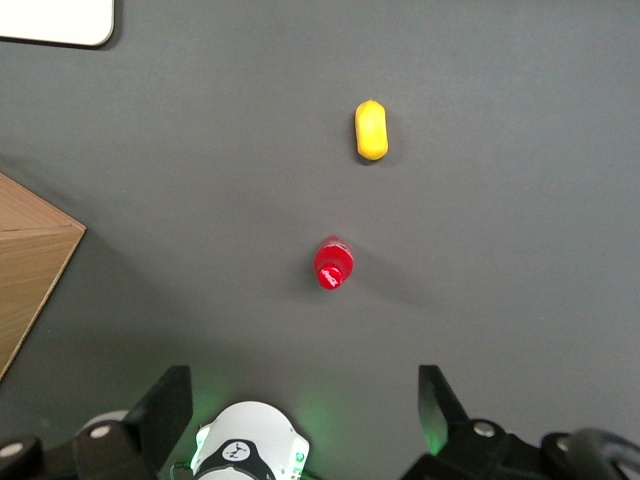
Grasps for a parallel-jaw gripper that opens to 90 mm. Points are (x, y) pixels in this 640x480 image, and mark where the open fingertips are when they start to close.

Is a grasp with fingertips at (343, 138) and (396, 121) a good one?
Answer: Yes

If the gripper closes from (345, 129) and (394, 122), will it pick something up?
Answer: Yes

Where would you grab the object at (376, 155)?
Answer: [[348, 133], [390, 129]]

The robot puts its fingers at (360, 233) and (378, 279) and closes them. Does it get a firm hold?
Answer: No

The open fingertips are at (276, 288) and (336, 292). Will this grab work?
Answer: No

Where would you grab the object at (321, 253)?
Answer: [[301, 266], [361, 267]]

